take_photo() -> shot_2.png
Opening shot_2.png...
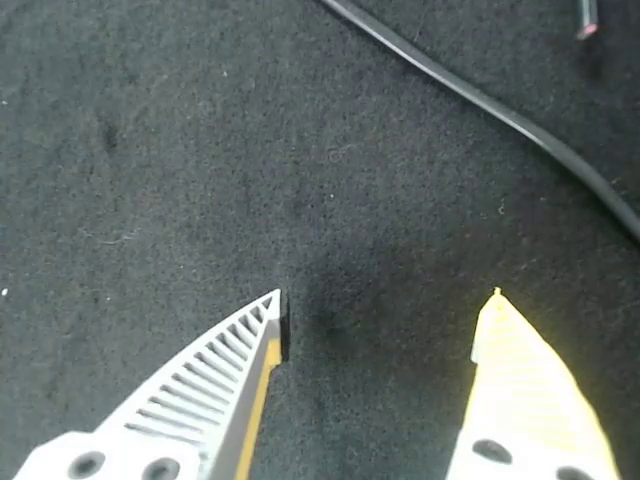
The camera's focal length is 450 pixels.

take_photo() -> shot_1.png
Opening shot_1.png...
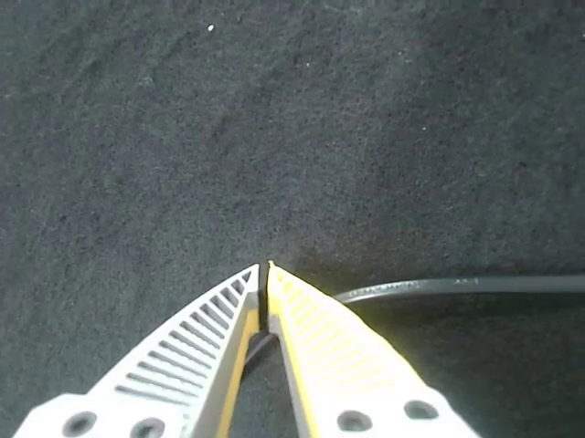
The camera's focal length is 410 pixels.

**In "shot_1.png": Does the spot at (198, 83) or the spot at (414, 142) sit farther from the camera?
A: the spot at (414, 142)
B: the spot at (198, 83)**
B

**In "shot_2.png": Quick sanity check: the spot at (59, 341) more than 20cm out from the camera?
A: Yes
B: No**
B

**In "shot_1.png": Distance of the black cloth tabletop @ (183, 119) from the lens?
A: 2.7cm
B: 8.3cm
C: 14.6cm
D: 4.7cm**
C

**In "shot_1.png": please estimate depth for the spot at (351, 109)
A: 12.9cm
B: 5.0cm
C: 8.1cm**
A

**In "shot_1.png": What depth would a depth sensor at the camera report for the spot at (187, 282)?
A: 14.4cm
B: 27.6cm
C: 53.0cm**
A

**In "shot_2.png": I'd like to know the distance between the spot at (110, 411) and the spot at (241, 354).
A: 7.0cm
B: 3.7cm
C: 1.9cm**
A

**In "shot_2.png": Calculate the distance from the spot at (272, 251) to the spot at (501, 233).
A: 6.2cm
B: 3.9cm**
A

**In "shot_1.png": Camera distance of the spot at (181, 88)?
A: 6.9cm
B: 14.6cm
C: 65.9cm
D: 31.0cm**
B

